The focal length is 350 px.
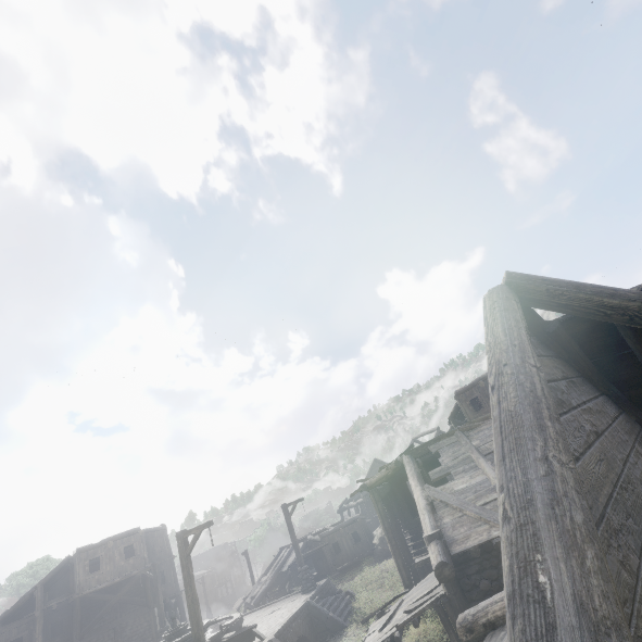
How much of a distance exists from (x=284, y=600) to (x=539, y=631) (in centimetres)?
2496

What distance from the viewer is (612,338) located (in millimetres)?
5157

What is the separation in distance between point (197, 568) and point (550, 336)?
3298 inches

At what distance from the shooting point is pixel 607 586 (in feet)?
4.82

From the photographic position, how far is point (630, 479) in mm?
3613

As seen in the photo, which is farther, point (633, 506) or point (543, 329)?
point (543, 329)

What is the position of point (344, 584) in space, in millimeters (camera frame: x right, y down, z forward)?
(1758, 19277, 25052)

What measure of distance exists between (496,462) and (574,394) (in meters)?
2.87

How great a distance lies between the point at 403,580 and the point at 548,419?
50.1 ft

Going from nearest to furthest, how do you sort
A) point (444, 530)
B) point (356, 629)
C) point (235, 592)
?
point (444, 530) < point (356, 629) < point (235, 592)

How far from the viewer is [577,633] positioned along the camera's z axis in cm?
129

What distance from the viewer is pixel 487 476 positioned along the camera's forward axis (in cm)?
1160

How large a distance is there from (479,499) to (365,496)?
3801cm

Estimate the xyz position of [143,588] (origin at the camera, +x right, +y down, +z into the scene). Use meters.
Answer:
(-14.69, 22.26, 28.66)

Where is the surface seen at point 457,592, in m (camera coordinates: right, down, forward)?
(3.71, 7.38, 9.30)

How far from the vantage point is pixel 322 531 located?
33.6 metres

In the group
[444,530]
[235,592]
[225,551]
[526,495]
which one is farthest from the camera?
[225,551]

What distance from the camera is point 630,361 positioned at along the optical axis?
543cm

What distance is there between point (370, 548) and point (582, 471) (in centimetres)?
3592

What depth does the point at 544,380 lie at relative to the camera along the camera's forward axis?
2835 mm

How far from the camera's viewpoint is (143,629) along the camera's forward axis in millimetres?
27132

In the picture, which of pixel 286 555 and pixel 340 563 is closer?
pixel 340 563
